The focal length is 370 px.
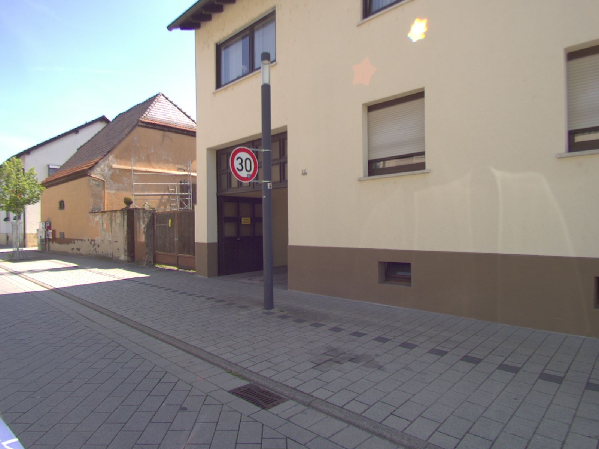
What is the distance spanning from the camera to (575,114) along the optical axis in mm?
5038

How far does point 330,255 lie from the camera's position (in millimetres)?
7507

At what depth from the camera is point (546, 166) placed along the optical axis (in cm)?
512

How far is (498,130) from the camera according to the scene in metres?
5.48

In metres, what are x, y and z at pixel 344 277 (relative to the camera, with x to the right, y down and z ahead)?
(0.85, 1.00, 7.28)

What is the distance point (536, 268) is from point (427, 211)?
5.49 feet

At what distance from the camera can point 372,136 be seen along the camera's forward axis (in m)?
7.05

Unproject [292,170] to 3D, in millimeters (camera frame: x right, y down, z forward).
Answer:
(-167, -1169, 8240)

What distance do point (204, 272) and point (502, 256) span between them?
7642 millimetres

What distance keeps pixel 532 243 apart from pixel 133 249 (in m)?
13.1

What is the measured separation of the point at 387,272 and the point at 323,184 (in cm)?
210

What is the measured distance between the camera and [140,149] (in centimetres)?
1943

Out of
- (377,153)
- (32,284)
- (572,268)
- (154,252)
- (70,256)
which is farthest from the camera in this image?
(70,256)

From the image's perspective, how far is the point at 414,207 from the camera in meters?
6.33

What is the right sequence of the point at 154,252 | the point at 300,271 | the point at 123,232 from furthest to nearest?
the point at 123,232 → the point at 154,252 → the point at 300,271

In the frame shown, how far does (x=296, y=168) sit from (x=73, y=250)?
16.8 m

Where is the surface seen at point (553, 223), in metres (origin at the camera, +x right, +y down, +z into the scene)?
(3.30, -0.02, 5.09)

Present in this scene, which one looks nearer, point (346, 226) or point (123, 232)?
point (346, 226)

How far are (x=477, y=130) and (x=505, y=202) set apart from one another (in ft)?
3.56

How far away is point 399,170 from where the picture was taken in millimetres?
6424

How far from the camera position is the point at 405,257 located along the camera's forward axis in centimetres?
647

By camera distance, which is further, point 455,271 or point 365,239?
point 365,239

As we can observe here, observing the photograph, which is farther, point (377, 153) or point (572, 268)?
point (377, 153)
